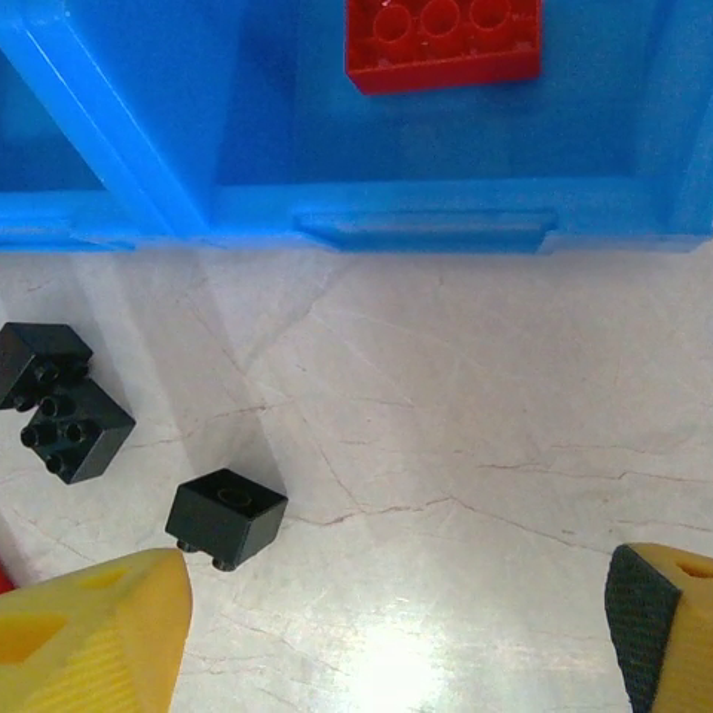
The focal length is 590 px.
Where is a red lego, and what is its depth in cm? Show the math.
Position in the image: (407, 45)
Opposite edges: (346, 47), (539, 47)
Apparent size = 539 − 346 = 193 px
Actual size ≈ 6.3 cm
Depth = focal length × actual size ÷ apparent size = 590 × 6.3 ÷ 193 = 19.3 cm
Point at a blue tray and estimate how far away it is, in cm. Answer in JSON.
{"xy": [216, 115], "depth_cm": 17.7}
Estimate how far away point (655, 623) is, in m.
0.078
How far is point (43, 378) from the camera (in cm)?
23.5
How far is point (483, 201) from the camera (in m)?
0.157
